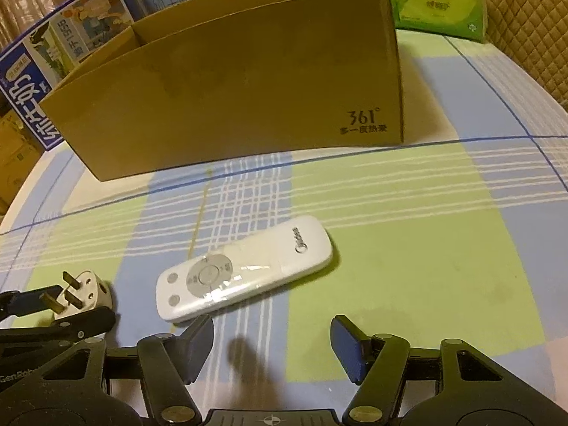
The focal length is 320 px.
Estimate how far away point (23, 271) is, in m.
0.293
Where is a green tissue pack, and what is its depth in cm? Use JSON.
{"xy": [432, 7], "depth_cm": 31.1}
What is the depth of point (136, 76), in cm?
21.1
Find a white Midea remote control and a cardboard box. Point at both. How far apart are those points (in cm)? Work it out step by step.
White Midea remote control: at (278, 255), depth ≈ 18.8 cm
Cardboard box: at (280, 62), depth ≈ 19.2 cm
Gap across the image ≈ 13.0 cm
Depth gap = 19.2 - 18.8 = 0.4 cm
Distance = √(gap across the image² + depth gap²) = √(13.0² + 0.4²) = 13.0 cm
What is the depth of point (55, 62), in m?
0.368
